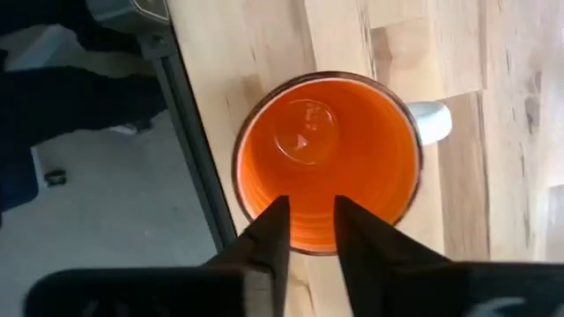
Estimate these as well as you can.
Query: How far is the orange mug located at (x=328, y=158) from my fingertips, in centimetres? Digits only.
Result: 12
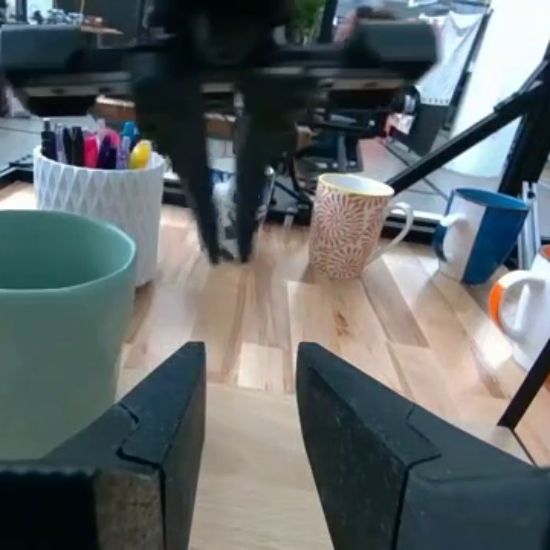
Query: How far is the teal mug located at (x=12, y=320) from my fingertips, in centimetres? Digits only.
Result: 10
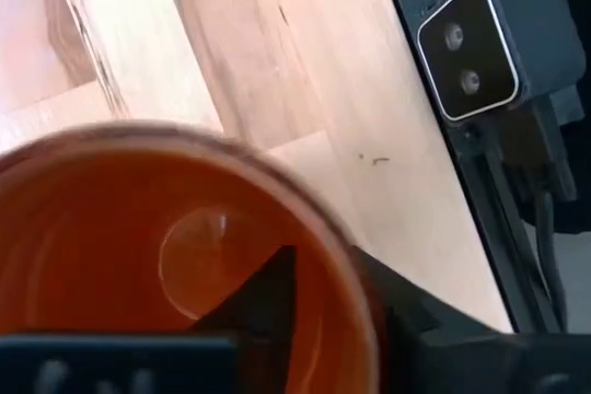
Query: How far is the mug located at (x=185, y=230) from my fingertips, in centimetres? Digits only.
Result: 7
